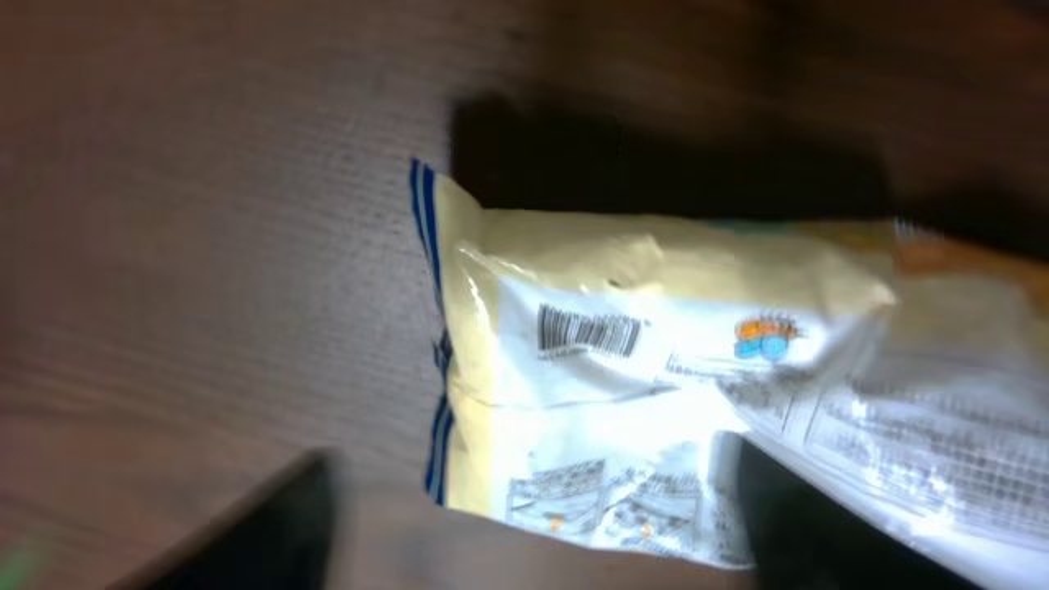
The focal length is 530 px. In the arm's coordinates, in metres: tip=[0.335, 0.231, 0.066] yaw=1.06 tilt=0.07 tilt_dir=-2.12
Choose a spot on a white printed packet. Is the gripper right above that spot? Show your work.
White printed packet: at (658, 335)
Where the gripper would land: (524, 430)
Gap right in the picture ≈ 0.024 m
Gap up in the picture ≈ 0.022 m
Picture right, in the arm's axes = (cos(yaw), sin(yaw)) = (cos(1.06), sin(1.06)) = (0.489, 0.872)
Picture up, in the arm's axes = (-sin(yaw), cos(yaw)) = (-0.872, 0.489)
Move = gap right × picture right + gap up × picture up = 0.024 × (0.489, 0.872) + 0.022 × (-0.872, 0.489) = (-0.007, 0.032) m
New position = tip + move = (0.335, 0.231) + (-0.007, 0.032) = (0.328, 0.263) m
Length of the move = √((-0.007)² + 0.032²) = 0.033 m
Lined up (within 0.02 m)? 0.033 ≥ 0.02, so no
